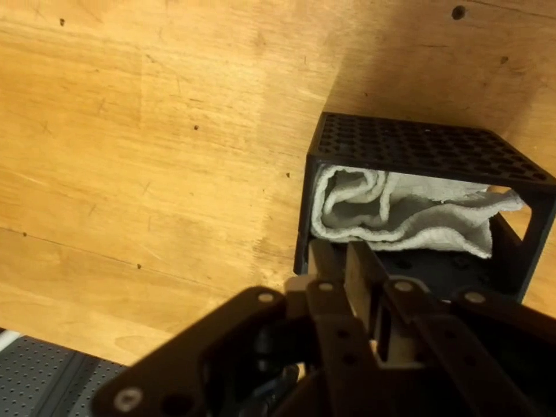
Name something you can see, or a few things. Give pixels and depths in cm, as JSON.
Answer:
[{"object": "white towel", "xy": [412, 228], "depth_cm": 27.2}]

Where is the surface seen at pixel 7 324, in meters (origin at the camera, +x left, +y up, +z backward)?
(0.341, -0.146, -0.522)

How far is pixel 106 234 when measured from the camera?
44.3 cm

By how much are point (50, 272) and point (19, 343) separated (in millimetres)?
800

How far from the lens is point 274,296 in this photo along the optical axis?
120 millimetres

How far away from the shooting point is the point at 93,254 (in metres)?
0.46

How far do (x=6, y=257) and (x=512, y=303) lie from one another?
0.52m

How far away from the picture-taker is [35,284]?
0.49 m

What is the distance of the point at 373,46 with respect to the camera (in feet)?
1.09

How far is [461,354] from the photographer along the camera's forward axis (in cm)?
9.2

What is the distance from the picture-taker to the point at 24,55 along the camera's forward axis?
38.0cm

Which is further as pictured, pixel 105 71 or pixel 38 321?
pixel 38 321

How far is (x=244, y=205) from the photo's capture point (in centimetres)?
40.4

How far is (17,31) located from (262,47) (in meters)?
0.22

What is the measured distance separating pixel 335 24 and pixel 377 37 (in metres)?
0.03

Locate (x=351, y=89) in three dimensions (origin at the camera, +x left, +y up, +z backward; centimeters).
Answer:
(-5.9, 9.7, -34.8)

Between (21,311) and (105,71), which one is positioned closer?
(105,71)

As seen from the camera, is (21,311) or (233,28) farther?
(21,311)
